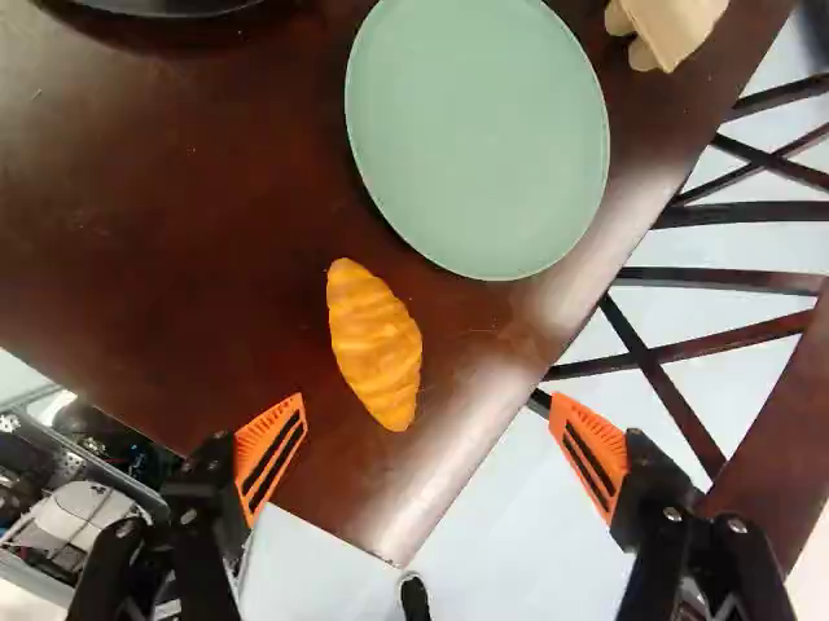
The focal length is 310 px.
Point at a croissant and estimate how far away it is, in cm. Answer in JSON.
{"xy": [377, 347], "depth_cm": 22.0}
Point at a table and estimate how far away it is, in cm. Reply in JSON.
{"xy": [170, 247], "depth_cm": 21.0}
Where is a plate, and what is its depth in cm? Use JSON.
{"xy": [479, 144], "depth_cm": 27.3}
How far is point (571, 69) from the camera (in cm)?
28.6
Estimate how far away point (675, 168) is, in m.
0.361
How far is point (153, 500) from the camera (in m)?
0.587
